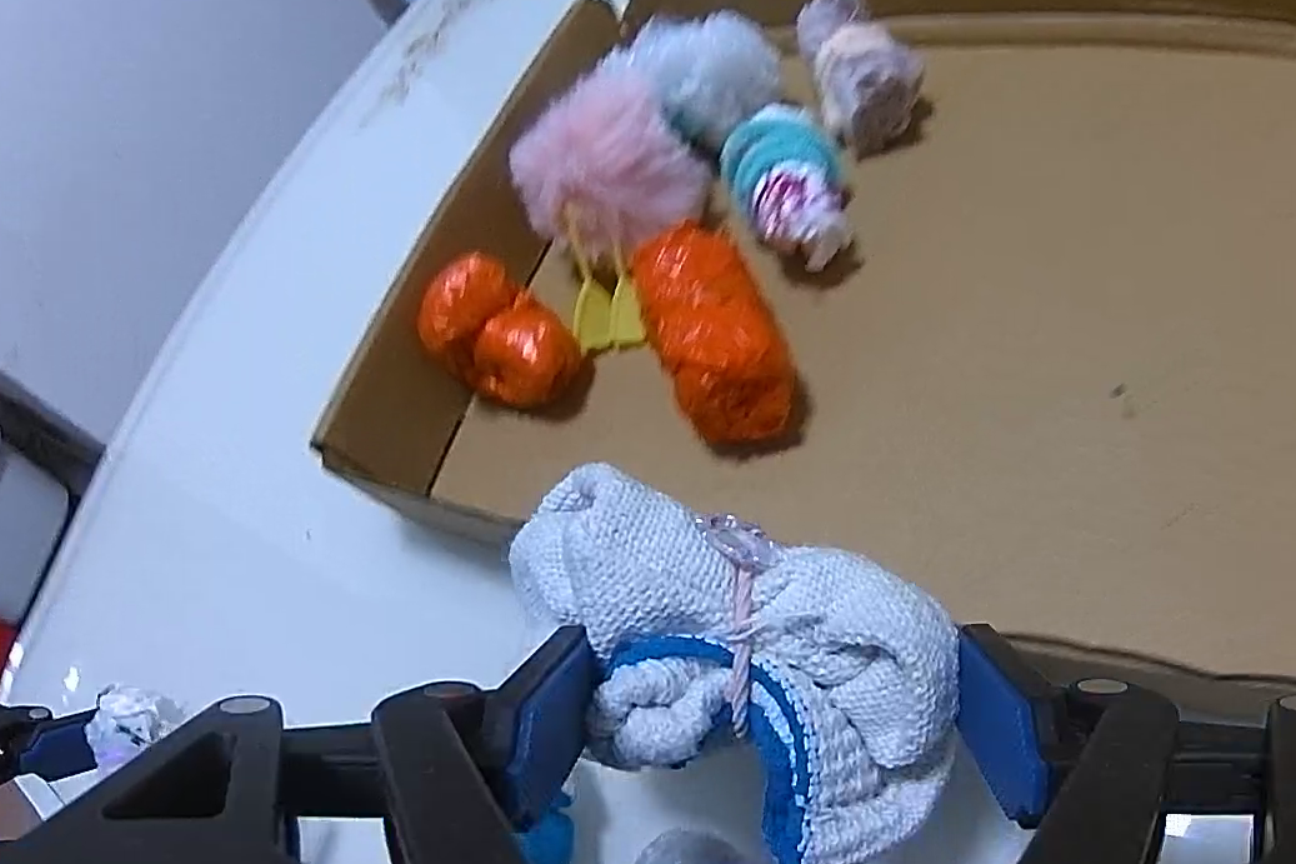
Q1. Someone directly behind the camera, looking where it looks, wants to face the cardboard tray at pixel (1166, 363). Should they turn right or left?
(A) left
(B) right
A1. B

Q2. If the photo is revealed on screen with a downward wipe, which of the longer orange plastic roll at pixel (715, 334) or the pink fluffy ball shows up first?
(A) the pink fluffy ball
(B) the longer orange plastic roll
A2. A

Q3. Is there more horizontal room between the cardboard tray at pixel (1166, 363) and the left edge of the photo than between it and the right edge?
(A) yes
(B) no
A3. A

